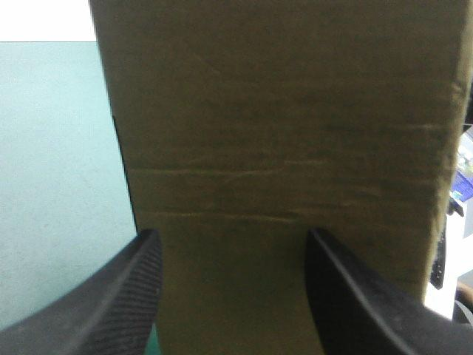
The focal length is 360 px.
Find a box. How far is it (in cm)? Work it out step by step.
Pixel: (281, 112)
Opposite edges: (128, 177), (451, 177)
Apparent size = 451 - 128 = 323 px
Actual size ~ 10.4 cm
Distance = focal length * actual size / apparent size = 360 * 10.4 / 323 = 11.6 cm
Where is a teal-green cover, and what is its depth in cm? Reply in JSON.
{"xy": [52, 185], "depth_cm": 45.1}
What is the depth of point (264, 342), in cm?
14.7
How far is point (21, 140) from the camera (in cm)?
47.2
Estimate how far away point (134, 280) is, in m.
0.089
